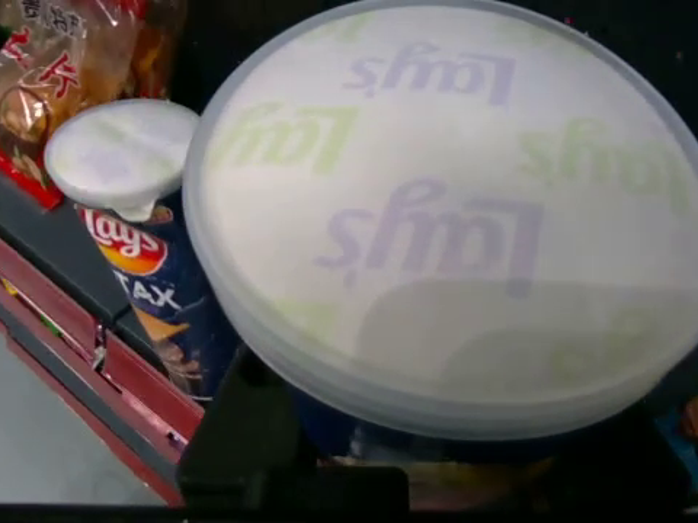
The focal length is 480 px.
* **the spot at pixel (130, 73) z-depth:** 50.6 cm
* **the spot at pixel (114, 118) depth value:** 21.9 cm
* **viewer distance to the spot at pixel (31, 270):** 43.6 cm
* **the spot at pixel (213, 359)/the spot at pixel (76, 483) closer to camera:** the spot at pixel (213, 359)
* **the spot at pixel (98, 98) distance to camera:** 48.4 cm
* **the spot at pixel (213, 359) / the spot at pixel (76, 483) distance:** 119.7 cm
